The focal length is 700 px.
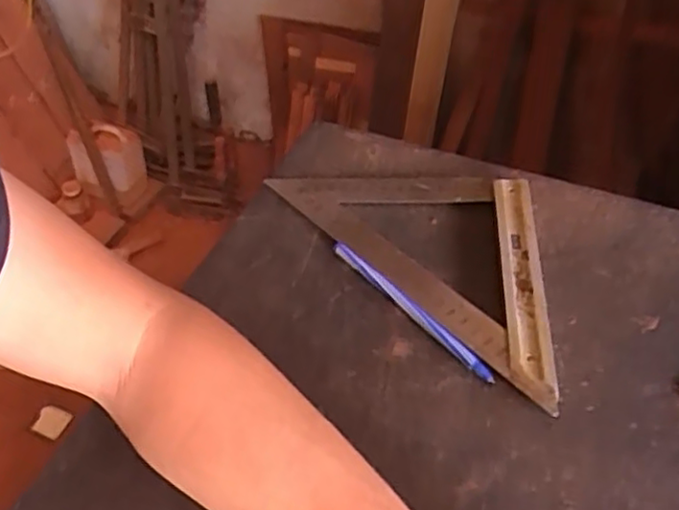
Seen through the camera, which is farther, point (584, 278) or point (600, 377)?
point (584, 278)

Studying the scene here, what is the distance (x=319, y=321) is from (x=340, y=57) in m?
1.031

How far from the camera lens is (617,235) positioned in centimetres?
47.5

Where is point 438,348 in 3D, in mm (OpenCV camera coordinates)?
(59, 56, 414)

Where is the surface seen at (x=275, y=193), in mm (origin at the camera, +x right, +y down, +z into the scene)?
(-47, -45, 508)

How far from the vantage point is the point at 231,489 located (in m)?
0.313

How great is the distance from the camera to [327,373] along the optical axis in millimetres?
404

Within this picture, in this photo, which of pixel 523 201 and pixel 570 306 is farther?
pixel 523 201

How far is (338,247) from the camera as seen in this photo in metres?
0.465

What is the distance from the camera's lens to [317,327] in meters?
0.431

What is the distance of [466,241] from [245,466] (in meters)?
0.229

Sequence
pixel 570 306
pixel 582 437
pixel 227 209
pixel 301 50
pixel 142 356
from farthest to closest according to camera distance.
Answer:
1. pixel 227 209
2. pixel 301 50
3. pixel 570 306
4. pixel 582 437
5. pixel 142 356

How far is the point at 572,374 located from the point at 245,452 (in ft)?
0.649

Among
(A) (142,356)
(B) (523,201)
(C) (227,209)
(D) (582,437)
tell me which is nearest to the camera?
(A) (142,356)

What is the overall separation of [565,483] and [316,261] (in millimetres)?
208

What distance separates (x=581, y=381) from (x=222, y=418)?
20.9 cm

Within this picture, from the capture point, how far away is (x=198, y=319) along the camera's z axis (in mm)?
353

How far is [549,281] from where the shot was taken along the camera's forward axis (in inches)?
17.76

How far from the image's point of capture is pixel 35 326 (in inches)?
11.85

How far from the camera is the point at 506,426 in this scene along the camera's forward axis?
1.252 feet

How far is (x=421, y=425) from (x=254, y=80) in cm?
132.2

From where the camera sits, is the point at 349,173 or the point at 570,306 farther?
the point at 349,173

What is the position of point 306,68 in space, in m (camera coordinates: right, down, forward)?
(-0.068, -0.386, 1.438)
